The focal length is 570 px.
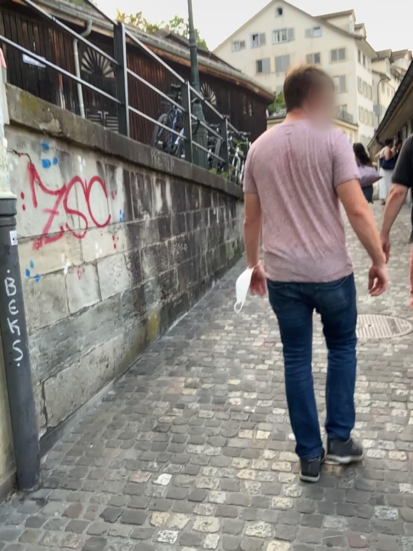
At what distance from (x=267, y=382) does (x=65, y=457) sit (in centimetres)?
145

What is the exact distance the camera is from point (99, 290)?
3761mm

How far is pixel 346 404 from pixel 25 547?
1.49m

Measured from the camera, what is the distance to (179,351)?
451 cm

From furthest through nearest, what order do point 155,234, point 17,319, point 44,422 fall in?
point 155,234 > point 44,422 > point 17,319

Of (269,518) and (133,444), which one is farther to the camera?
(133,444)

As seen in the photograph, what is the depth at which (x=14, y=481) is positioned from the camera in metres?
2.71

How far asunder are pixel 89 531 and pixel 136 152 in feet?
9.37

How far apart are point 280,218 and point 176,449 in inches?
53.2

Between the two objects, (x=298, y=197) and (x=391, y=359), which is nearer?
(x=298, y=197)

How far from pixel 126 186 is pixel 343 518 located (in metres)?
2.85

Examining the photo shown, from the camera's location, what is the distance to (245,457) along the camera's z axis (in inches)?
113

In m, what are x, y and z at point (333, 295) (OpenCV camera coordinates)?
(0.56, 0.09, 2.53)

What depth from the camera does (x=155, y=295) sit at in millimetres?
4844

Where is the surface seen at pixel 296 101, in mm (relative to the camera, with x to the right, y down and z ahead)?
(395, -767, 2513)

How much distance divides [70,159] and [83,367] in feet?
4.13

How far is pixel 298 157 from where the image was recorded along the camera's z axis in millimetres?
2424

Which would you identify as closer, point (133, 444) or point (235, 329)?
point (133, 444)

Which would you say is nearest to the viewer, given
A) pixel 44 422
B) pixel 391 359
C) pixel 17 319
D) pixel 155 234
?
pixel 17 319

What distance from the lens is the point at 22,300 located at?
2635mm

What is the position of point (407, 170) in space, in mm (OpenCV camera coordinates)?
(1130, -589, 3192)

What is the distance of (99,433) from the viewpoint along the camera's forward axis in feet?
10.5

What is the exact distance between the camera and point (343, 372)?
260 cm
